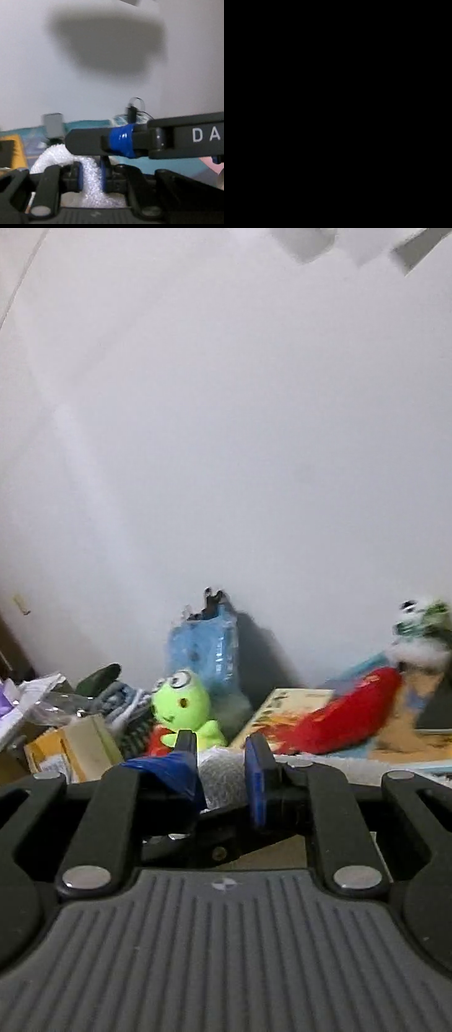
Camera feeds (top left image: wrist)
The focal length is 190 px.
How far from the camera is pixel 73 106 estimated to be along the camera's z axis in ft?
2.324

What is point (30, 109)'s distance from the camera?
0.637m

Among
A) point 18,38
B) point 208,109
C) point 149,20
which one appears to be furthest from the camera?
point 208,109

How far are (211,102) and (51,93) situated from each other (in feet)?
3.218

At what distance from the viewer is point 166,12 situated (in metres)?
0.709

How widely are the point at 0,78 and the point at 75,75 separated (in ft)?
0.882

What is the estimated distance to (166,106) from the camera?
0.929 meters

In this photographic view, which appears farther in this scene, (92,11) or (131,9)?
(131,9)

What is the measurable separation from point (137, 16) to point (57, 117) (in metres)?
0.486

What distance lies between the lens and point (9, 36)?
0.503 meters

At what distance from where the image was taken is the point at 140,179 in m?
0.086

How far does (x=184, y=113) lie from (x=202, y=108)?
177 mm

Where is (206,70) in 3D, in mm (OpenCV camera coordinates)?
(549, -232, 970)

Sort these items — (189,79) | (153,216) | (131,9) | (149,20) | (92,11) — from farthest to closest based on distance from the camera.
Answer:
(189,79) > (149,20) > (131,9) > (92,11) > (153,216)

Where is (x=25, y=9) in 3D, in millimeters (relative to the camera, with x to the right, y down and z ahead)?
(-268, -328, 489)

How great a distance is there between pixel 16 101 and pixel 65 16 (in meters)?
0.341

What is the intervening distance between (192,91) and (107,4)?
65.5cm

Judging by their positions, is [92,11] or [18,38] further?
[92,11]

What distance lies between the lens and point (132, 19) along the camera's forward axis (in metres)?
0.660

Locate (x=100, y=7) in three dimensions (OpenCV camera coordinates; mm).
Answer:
(-33, -367, 592)

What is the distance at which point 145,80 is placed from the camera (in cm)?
80.5

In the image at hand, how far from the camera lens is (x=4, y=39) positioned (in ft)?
1.638

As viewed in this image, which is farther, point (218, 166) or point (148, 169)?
point (218, 166)
